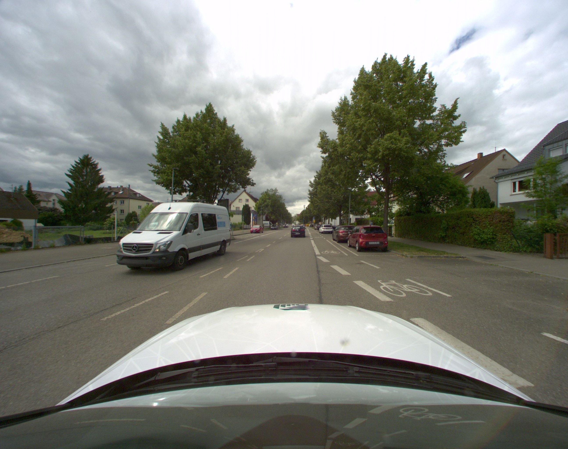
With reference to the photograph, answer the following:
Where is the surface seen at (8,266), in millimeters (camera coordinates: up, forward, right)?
(-1585, 7877, -10364)

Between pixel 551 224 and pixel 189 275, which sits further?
pixel 551 224

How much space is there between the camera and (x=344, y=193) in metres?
32.8

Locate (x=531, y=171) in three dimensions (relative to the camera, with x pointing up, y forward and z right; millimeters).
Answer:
(4634, 19341, 22160)

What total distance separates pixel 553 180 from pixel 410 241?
481 inches

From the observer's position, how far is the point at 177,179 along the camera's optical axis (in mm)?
18556

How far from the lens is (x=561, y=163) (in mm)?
17554

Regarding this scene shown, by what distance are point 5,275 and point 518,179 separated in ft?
114

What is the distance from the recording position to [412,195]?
1894 cm

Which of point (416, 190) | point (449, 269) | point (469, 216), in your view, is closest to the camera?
point (449, 269)

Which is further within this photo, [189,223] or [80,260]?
[80,260]

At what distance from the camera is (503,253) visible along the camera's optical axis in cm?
953

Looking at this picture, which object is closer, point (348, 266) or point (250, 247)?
point (348, 266)

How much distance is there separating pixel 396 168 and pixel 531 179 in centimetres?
1812

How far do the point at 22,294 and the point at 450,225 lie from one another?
18.4 meters

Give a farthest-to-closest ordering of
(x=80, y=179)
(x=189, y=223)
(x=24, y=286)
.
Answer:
(x=80, y=179), (x=189, y=223), (x=24, y=286)

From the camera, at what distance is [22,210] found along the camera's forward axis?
4258cm

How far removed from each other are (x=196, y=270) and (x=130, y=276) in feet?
6.15

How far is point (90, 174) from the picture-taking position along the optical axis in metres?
55.8

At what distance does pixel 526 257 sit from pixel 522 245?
1.98 meters

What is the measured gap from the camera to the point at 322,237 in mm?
24739

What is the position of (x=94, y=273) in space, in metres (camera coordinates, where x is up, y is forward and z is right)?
(-1.63, 6.95, -6.33)

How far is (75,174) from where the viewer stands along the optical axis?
55.8m
